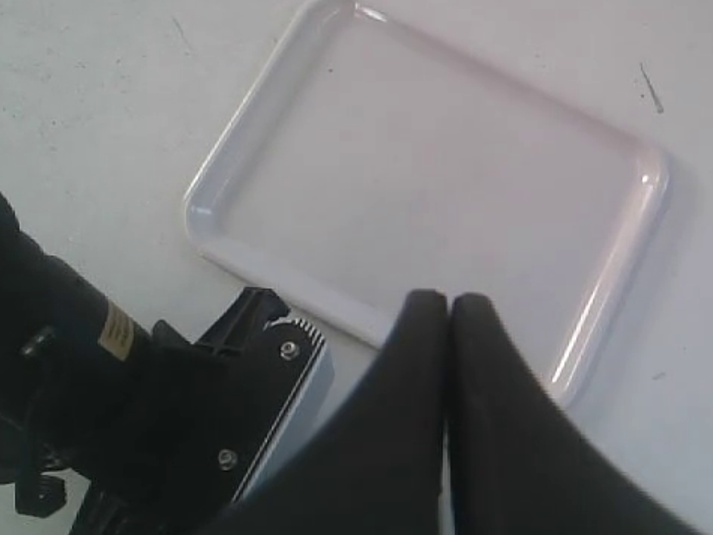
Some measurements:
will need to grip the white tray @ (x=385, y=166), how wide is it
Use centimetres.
27.4
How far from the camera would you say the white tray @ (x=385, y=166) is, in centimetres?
48.0
